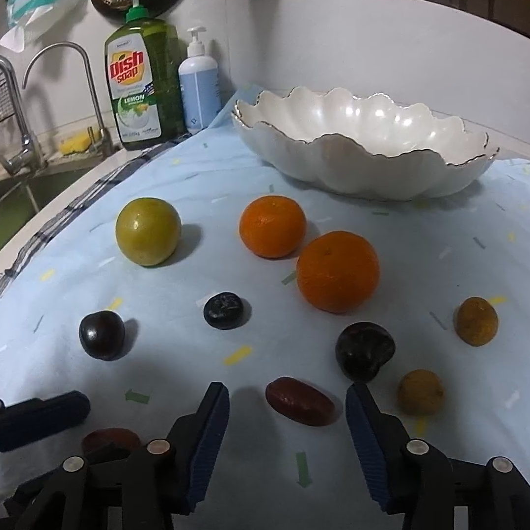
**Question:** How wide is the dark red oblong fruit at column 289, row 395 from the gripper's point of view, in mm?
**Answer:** 17 mm

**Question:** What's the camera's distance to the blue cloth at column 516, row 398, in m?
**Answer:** 0.13 m

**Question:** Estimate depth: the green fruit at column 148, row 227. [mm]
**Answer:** 176 mm

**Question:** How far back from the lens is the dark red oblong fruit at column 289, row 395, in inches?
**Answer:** 5 in

